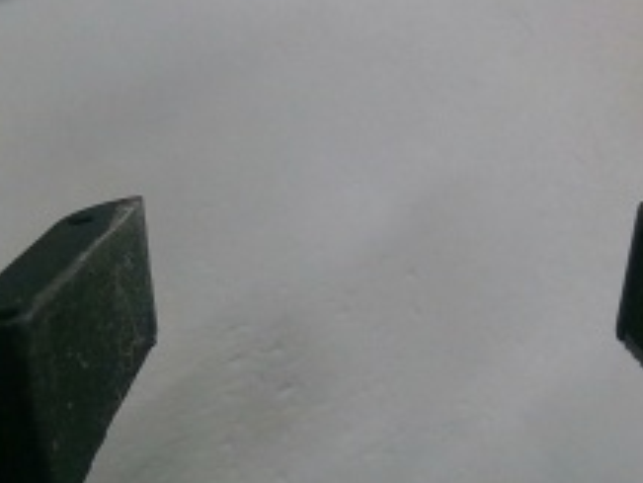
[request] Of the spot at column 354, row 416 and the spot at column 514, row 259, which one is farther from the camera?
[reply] The spot at column 514, row 259
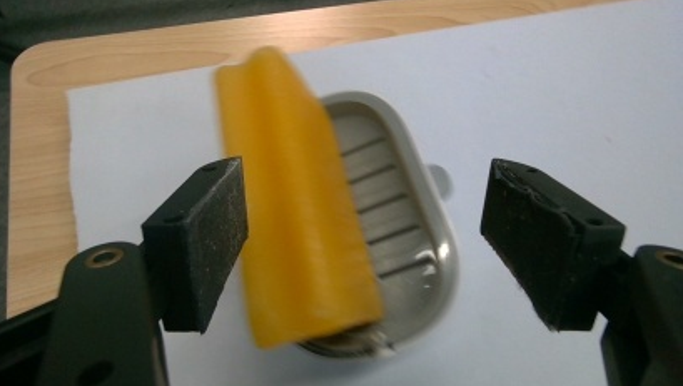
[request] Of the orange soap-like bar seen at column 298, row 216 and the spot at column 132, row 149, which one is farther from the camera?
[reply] The spot at column 132, row 149
